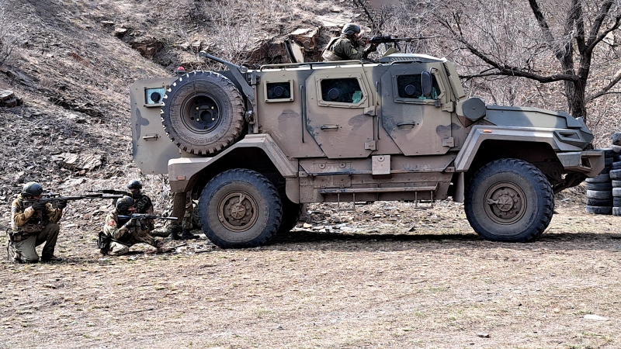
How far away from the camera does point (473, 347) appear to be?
16.1 ft

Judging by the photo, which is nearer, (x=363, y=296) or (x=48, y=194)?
(x=363, y=296)

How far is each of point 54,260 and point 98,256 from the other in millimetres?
568

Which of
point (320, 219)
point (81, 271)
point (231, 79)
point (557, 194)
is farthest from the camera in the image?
point (557, 194)

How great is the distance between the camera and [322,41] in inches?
939

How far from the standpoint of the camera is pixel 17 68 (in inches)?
709

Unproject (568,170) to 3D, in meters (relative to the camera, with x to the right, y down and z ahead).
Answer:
(3.24, -0.05, 9.40)

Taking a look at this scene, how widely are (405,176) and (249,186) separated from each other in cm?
202

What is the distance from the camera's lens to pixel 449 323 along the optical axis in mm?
5605

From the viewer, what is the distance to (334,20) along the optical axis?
2548cm

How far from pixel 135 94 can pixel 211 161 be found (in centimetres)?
159

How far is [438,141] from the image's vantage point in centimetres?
953

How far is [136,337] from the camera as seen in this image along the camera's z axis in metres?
5.58

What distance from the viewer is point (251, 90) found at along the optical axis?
32.4ft

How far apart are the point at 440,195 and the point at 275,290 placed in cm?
337

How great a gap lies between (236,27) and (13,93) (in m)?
8.80

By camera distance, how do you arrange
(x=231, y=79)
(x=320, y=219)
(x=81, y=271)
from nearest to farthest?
(x=81, y=271), (x=231, y=79), (x=320, y=219)

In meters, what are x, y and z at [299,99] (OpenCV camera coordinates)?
(-0.15, -0.98, 9.79)

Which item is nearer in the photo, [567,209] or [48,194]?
[48,194]

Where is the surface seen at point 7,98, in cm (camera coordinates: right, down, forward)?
(-642, -162, 1589)

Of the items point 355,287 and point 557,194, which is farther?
point 557,194

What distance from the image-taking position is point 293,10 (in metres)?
25.8

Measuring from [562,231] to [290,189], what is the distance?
4091 millimetres
